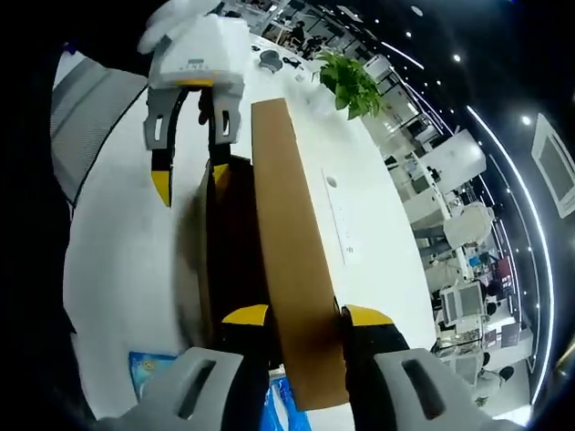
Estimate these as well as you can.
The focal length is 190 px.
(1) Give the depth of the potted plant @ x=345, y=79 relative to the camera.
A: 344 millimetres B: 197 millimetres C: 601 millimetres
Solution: C
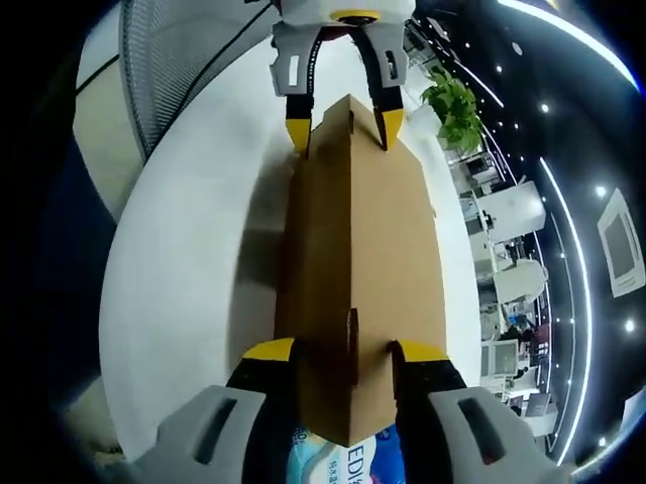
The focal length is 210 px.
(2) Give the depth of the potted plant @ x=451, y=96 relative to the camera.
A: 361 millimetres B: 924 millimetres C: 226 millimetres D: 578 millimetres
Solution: D
